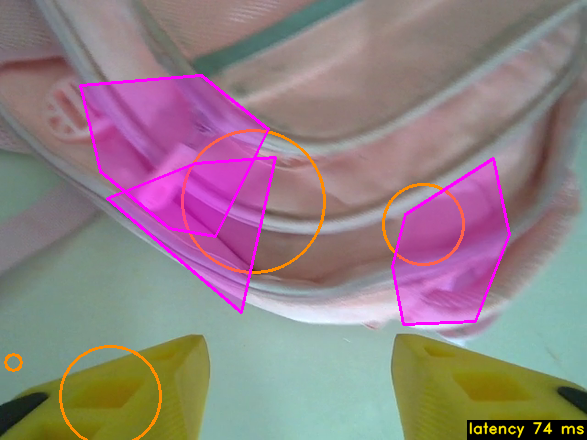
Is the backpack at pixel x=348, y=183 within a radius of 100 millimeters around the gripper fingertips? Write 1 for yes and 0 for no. 1
